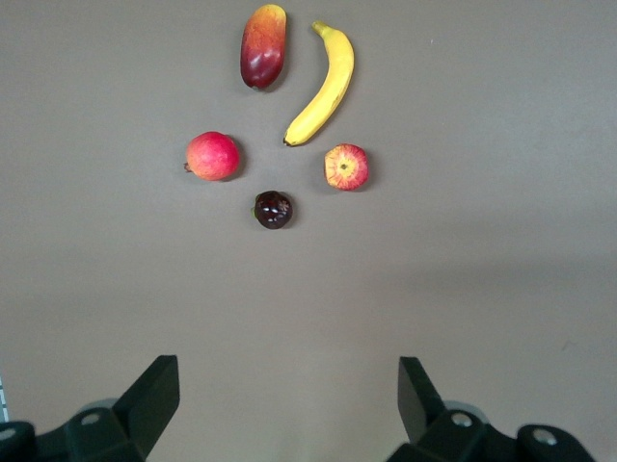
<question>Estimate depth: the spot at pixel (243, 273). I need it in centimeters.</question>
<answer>around 64.6 centimeters</answer>
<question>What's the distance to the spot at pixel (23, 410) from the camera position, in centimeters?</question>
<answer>around 73.6 centimeters</answer>
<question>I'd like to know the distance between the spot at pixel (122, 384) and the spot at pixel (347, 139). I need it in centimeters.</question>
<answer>around 61.3 centimeters</answer>
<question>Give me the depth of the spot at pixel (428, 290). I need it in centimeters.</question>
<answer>around 61.5 centimeters</answer>
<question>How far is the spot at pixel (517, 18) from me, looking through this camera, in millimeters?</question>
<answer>around 543 millimeters</answer>
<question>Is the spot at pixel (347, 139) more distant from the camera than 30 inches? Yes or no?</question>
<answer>no</answer>
